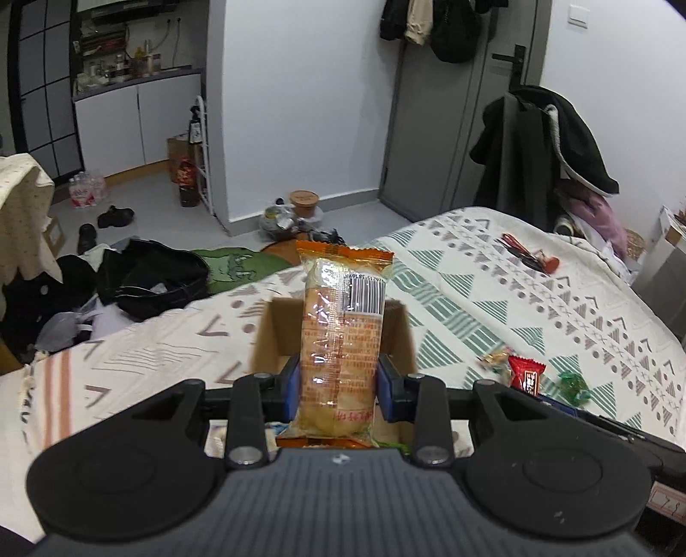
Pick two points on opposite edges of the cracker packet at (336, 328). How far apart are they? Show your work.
Real span ~ 8.5 cm
Edge pixels: (325, 438), (345, 246)
Span in the image = sqrt((345 - 325)**2 + (438 - 246)**2) = 193 px
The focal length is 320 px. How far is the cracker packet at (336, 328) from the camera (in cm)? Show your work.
Distance from the camera = focal length * real span / span in the image = 320 * 8.5 / 193 = 14.1 cm
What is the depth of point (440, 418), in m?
0.074
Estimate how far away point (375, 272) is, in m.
0.142
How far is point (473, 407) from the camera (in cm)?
8.9
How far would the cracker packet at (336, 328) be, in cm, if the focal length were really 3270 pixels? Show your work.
Distance from the camera = focal length * real span / span in the image = 3270 * 8.5 / 193 = 144.0 cm
